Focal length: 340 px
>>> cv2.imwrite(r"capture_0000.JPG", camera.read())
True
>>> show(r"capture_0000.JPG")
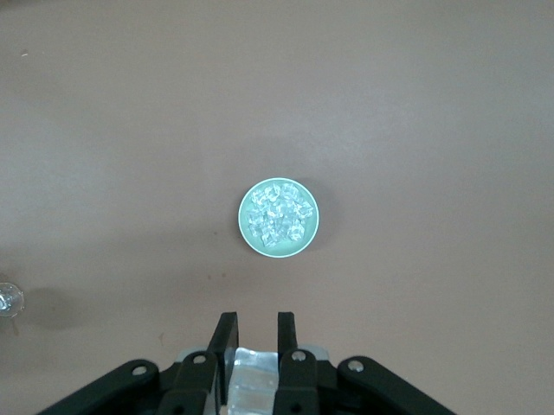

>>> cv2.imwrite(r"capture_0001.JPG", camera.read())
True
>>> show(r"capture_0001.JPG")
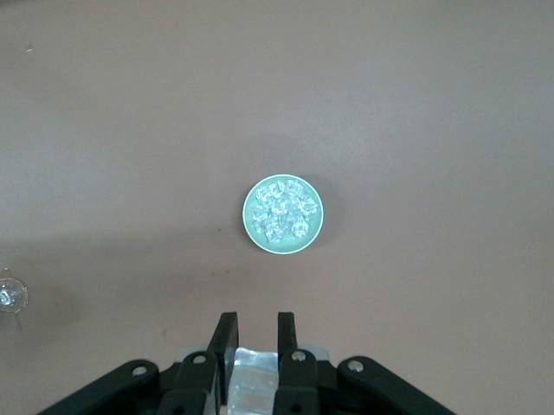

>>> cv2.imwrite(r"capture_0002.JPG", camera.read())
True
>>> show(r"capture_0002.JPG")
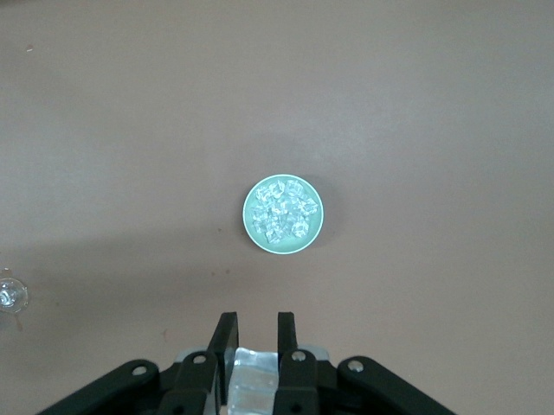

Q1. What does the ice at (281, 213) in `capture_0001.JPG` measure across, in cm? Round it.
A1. 11 cm

